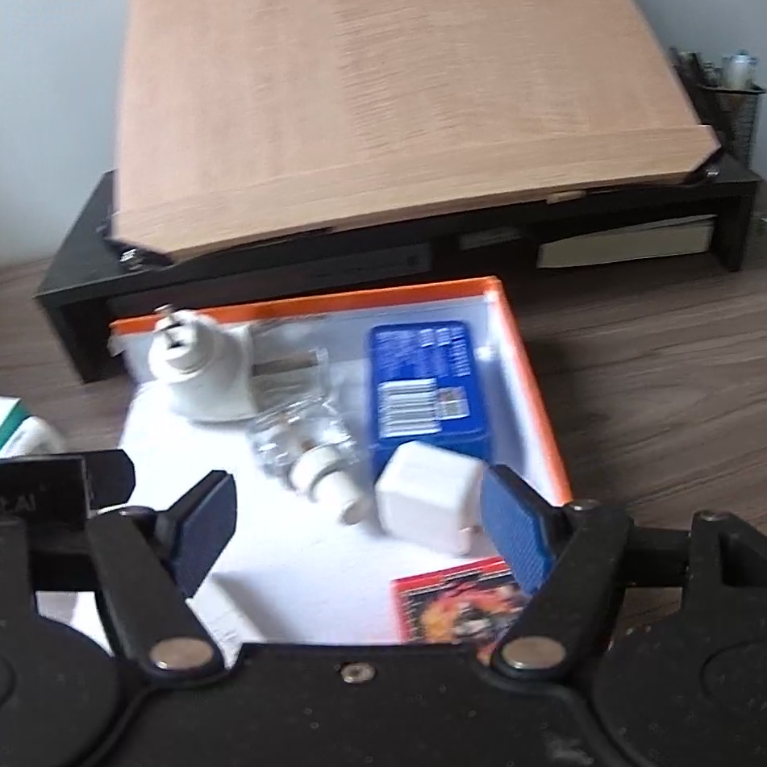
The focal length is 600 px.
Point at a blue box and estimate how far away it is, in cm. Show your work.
Location: (423, 380)
Opposite edges: (369, 403), (481, 387)
Size in pixels = √((481 − 369)² + (403 − 387)²) = 113 px
Physical size ≈ 5.4 cm
Depth = focal length × physical size ÷ size in pixels = 600 × 5.4 ÷ 113 = 28.7 cm
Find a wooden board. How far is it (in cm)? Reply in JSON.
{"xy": [360, 77], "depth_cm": 36.0}
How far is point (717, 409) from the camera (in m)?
0.294
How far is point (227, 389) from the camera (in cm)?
30.7
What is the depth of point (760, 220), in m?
0.428
